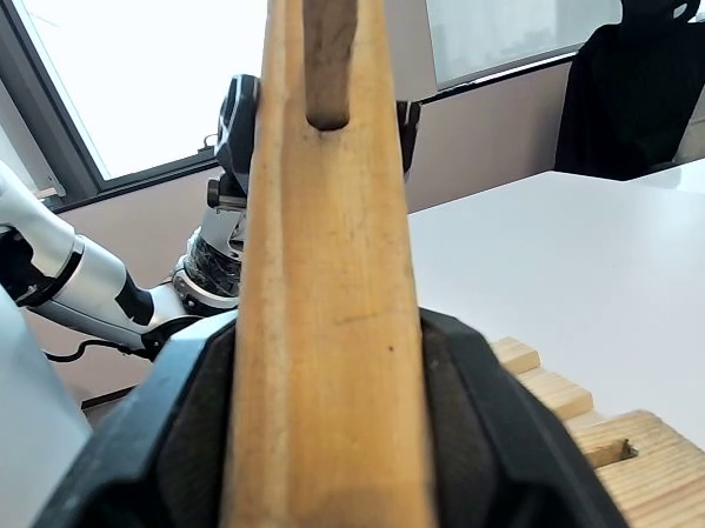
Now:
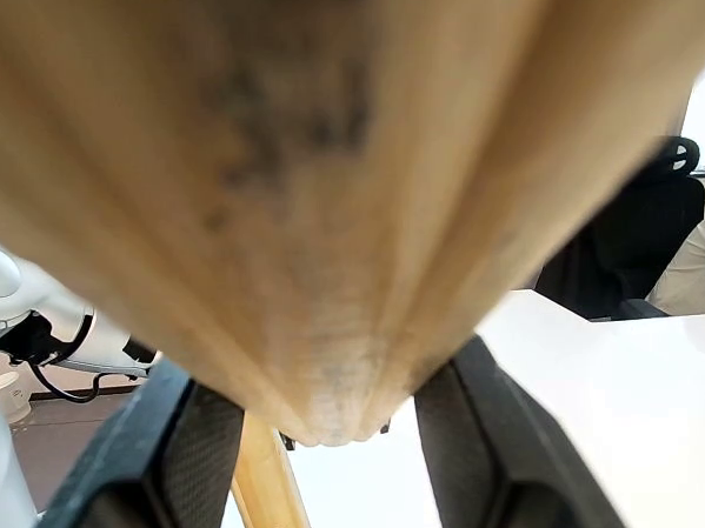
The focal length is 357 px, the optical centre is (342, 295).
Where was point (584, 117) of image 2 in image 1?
out of view
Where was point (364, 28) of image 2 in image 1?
out of view
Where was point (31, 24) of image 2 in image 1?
out of view
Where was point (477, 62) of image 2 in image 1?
out of view
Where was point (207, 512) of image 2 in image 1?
on the gripper
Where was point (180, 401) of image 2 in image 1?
on the gripper
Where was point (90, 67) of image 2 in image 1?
out of view
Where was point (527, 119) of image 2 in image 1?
out of view
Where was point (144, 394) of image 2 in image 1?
on the gripper
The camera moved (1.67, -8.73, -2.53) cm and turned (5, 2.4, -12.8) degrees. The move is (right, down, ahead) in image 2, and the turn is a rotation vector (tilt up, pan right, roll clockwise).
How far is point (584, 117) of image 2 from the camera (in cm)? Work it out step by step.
Same point in image 1: out of view, so can't triangulate
Depth by eye ≈ 3.7 cm
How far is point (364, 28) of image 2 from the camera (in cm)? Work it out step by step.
Same point in image 1: out of view, so can't triangulate
Depth by eye ≈ 3.1 cm
